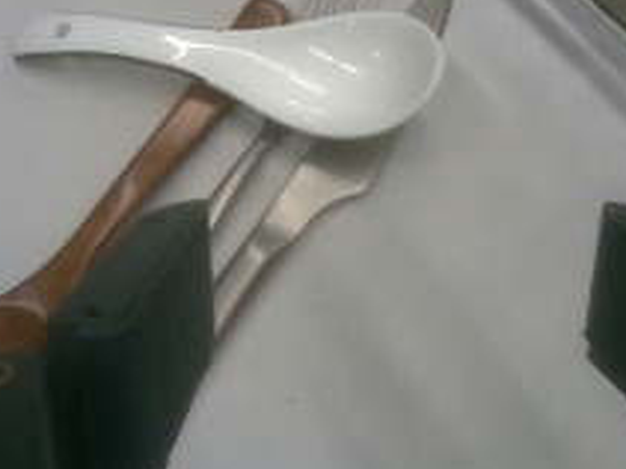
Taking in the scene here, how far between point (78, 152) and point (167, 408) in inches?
5.28

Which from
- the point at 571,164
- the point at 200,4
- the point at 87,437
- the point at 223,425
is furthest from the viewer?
the point at 200,4

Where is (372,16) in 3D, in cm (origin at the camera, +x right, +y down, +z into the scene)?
(1.8, -6.5, 18.7)

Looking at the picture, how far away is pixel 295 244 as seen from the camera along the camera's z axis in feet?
0.607

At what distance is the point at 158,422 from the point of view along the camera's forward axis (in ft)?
0.255

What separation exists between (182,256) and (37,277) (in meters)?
0.100

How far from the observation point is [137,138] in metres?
0.197

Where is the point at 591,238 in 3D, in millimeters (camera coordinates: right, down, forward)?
(81, 1, 184)

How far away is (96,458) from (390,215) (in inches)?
5.08

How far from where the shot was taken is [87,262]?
0.567 ft

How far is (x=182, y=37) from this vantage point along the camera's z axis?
190 millimetres

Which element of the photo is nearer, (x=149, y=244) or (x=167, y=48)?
(x=149, y=244)

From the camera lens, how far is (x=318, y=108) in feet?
0.593

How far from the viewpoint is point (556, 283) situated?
18.0cm

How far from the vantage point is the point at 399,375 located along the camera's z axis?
0.567ft

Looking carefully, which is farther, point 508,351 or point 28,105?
point 28,105

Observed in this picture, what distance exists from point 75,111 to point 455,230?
12.1 cm

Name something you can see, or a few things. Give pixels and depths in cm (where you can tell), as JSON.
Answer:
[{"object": "wooden spoon", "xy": [117, 212]}, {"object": "knife", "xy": [310, 191], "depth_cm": 18.7}, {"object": "white spoon", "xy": [295, 66], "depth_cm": 18.7}]
